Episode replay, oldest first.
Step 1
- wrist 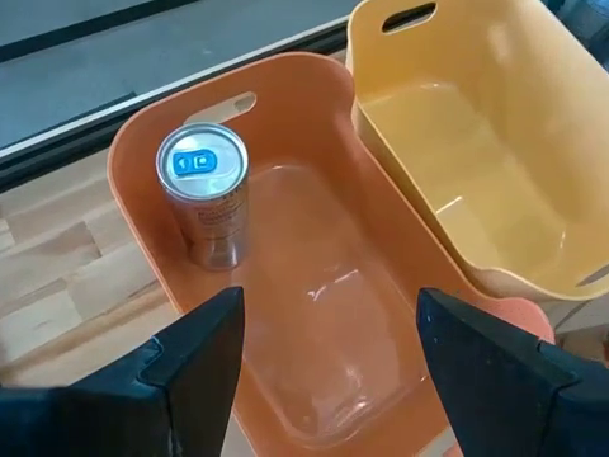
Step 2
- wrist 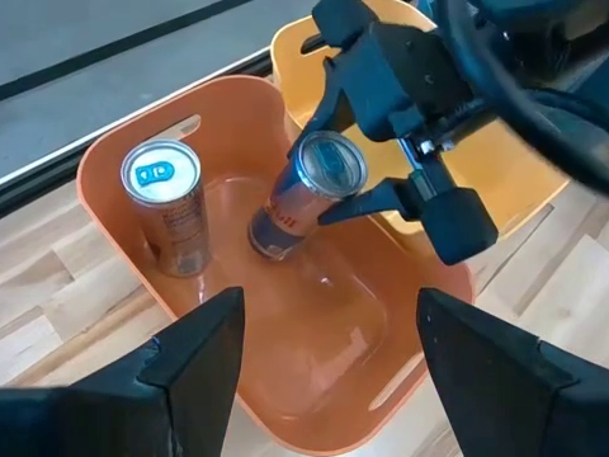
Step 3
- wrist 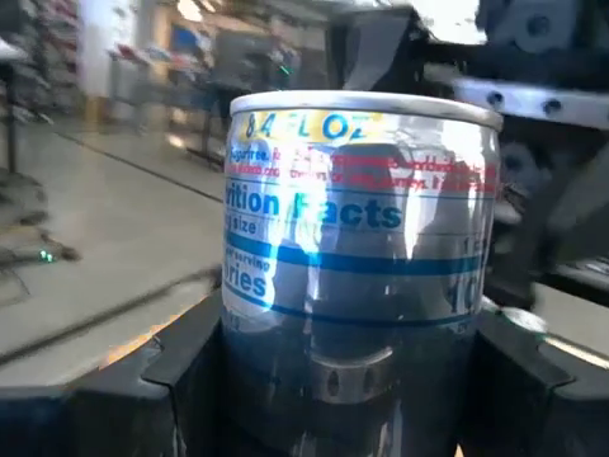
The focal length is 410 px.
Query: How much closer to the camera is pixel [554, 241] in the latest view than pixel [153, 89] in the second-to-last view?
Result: 1466 mm.
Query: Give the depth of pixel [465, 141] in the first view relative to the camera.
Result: 434 mm.
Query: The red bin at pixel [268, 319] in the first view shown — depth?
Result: 337 mm.
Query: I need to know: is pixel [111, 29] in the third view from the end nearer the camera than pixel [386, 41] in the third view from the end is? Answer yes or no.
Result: No.
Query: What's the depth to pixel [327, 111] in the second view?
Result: 275 mm.
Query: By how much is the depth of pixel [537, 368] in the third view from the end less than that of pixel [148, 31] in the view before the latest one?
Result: 1629 mm.
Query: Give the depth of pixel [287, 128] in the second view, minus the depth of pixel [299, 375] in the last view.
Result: 301 mm.
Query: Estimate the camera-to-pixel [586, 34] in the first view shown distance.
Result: 404 mm.
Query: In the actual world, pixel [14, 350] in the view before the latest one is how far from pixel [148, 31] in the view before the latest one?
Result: 1696 mm.
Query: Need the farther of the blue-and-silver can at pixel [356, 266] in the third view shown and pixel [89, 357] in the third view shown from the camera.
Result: Pixel [89, 357] in the third view shown.
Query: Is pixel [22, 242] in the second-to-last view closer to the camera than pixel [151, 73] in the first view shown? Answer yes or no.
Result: Yes.
